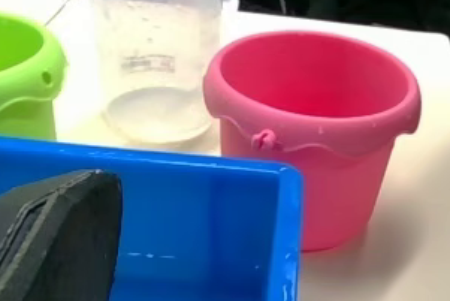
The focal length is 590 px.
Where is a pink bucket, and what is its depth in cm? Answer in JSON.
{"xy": [320, 104], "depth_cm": 36.4}
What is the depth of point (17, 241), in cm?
6.5
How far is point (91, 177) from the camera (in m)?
0.083
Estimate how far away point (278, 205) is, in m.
0.239
